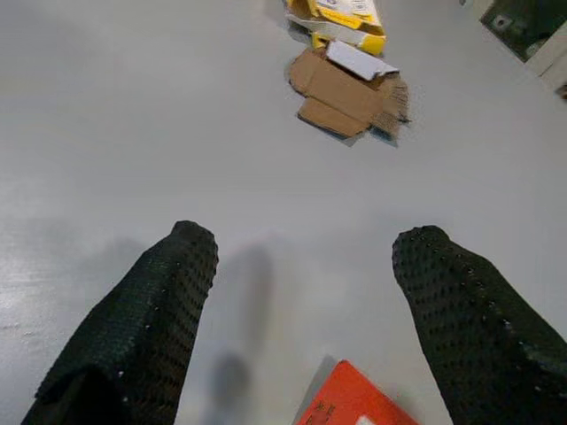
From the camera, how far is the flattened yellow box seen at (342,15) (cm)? approximately 33.3 centimeters
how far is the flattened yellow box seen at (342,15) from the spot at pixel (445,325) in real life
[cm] approximately 32.9 centimeters
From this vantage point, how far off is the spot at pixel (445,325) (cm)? approximately 7.6 centimeters
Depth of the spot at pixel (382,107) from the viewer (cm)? approximately 27.4 centimeters
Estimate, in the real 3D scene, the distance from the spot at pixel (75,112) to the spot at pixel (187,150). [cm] approximately 5.8 centimeters
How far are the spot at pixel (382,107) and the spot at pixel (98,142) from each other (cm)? approximately 20.1 centimeters
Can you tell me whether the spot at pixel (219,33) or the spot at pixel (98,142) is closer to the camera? the spot at pixel (98,142)
